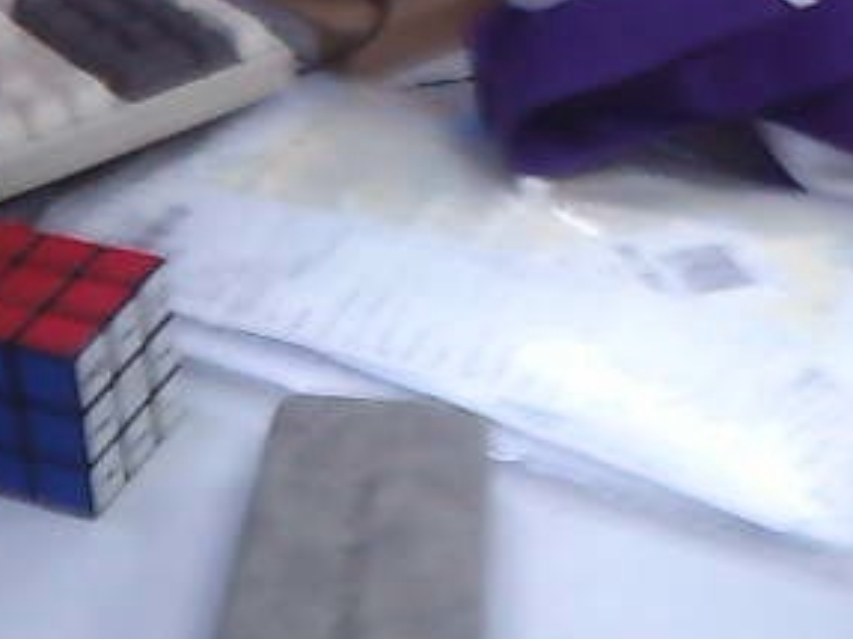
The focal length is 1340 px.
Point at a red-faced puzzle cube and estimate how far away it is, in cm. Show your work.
Pixel: (34, 346)
Endpoints: (3, 492), (61, 237)
Span in pixels = √((61 − 3)² + (492 − 237)²) = 262 px
True span ≈ 7.4 cm
Depth = focal length × true span / span in pixels = 1340 × 7.4 / 262 = 37.8 cm
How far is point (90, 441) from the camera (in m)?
0.37
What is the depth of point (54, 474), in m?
0.38
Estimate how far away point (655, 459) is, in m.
0.41
